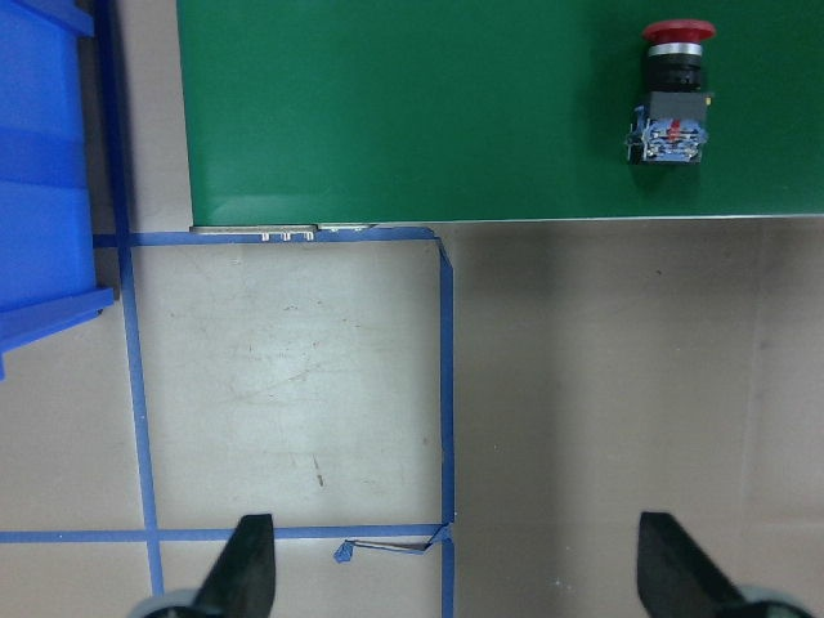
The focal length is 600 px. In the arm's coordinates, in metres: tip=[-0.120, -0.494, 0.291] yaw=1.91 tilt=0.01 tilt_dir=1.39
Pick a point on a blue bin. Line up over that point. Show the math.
Blue bin: at (49, 292)
Spot straight below the gripper: (429, 338)
Offset right in the picture ≈ -0.247 m
Offset up in the picture ≈ 0.048 m
Picture right, in the arm's axes = (cos(yaw), sin(yaw)) = (cos(1.91), sin(1.91)) = (-0.333, 0.943)
Picture up, in the arm's axes = (-sin(yaw), cos(yaw)) = (-0.943, -0.333)
Move = offset right × picture right + offset up × picture up = -0.247 × (-0.333, 0.943) + 0.048 × (-0.943, -0.333) = (0.037, -0.249) m
New position = tip + move = (-0.120, -0.494) + (0.037, -0.249) = (-0.083, -0.743) m
Length of the move = √(0.037² + (-0.249)²) = 0.252 m
Already lined up (within 0.02 m)? 0.252 ≥ 0.02, so no
